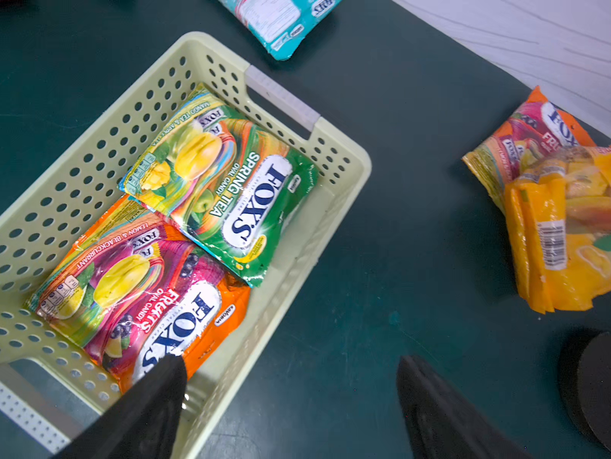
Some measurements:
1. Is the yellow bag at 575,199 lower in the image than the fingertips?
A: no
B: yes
A: no
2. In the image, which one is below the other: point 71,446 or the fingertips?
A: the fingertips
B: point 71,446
B: point 71,446
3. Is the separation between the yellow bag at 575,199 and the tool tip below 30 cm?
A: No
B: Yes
A: No
